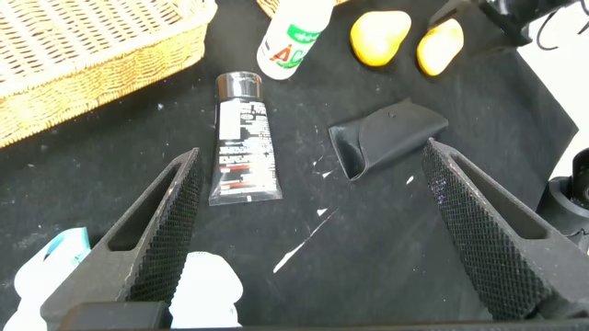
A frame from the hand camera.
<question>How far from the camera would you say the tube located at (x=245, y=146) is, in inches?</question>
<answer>11.5 inches</answer>
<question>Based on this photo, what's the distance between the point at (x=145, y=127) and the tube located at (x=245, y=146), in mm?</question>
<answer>98 millimeters</answer>
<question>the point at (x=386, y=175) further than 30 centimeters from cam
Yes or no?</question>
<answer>Yes</answer>
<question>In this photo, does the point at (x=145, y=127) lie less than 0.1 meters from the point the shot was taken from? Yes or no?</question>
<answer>No</answer>
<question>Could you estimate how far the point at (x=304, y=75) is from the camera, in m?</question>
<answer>0.384 meters</answer>
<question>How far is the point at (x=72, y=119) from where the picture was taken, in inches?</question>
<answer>10.4 inches</answer>
